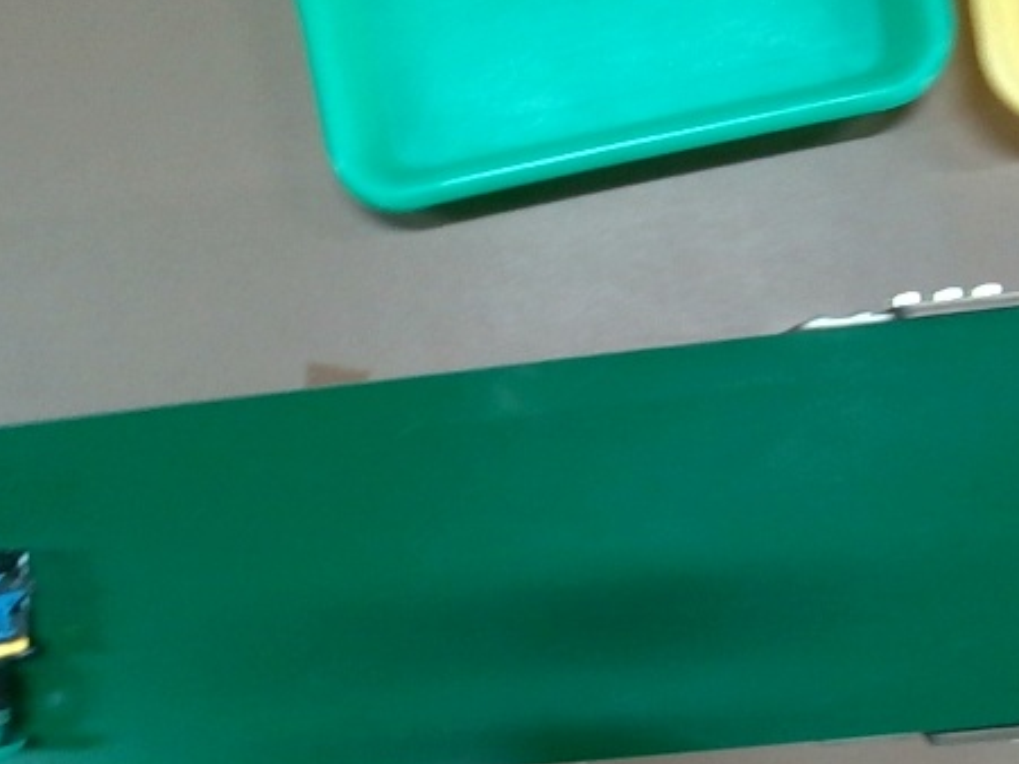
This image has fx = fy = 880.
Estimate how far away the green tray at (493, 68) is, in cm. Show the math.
Actual size ≈ 24.5 cm
Edge pixels: (315, 80), (932, 80)
Size in the image = 932 - 315 = 617 px
Depth = focal length · actual size / size in the image = 880 · 24.5 / 617 = 34.9 cm
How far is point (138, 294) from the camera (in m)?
0.389
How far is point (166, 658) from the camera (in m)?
0.328
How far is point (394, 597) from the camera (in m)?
0.322
